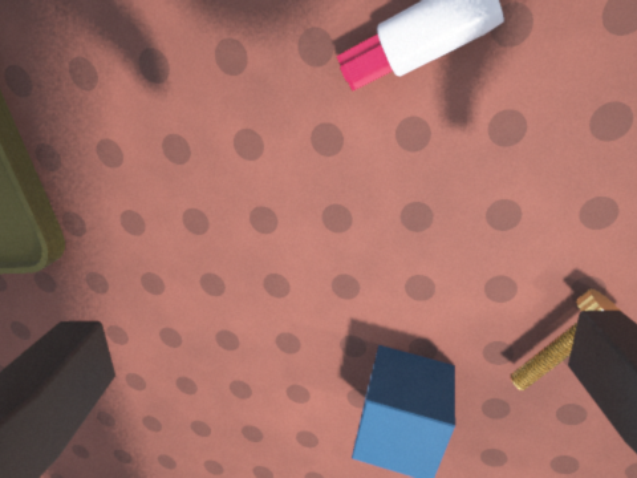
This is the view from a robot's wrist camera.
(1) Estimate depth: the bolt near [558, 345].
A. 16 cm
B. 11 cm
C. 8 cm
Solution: A. 16 cm
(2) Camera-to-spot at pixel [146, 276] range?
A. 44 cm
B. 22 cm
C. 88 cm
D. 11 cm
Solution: B. 22 cm
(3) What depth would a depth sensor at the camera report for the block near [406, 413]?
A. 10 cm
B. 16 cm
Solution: B. 16 cm
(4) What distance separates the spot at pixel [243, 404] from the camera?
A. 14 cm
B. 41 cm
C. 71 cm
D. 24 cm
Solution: D. 24 cm
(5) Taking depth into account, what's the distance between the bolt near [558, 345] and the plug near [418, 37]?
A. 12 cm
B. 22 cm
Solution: A. 12 cm
